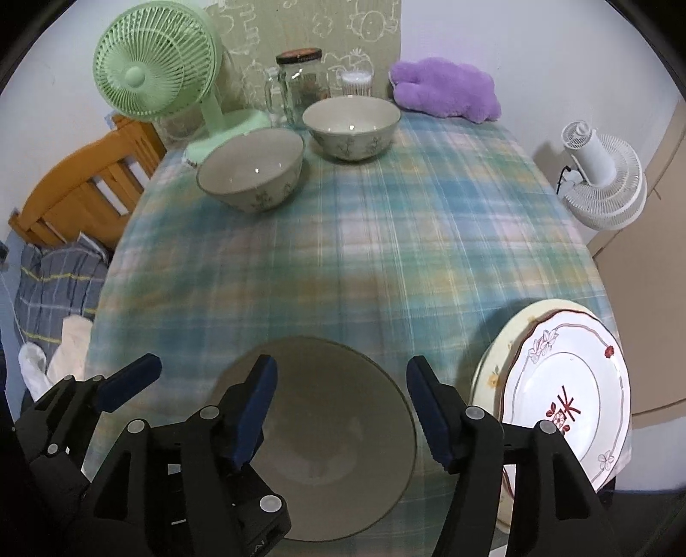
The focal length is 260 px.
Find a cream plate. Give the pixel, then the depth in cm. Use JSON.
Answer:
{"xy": [488, 373], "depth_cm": 16.2}

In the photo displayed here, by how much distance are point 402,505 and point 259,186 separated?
306 millimetres

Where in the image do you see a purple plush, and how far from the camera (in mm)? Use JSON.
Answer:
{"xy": [446, 89], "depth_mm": 342}

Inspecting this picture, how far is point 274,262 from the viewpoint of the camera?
10.41 inches

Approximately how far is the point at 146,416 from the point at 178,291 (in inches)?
5.67

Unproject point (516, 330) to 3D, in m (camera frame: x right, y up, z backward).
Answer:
(0.138, -0.029, -0.173)

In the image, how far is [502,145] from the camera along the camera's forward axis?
0.35m

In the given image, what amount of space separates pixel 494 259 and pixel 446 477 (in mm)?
222

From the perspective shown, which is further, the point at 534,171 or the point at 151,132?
the point at 151,132

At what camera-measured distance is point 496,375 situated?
0.16 m

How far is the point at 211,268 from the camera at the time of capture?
26.7 centimetres

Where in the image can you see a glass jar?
[302, 81]

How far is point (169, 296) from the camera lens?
0.839 feet

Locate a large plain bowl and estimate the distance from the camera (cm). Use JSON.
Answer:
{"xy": [343, 428], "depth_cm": 13.4}

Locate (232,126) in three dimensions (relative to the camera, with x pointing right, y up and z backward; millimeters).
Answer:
(-197, 302, -380)

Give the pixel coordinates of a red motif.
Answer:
[566, 403]

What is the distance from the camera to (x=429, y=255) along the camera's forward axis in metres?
0.26

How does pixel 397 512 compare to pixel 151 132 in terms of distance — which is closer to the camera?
pixel 397 512

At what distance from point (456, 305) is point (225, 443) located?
0.22m

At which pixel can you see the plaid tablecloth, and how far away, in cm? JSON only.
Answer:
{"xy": [386, 265], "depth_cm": 25.4}

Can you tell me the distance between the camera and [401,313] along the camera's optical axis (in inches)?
9.14

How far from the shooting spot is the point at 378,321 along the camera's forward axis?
23.1 centimetres

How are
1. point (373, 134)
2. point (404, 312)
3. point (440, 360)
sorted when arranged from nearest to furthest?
point (440, 360) < point (404, 312) < point (373, 134)
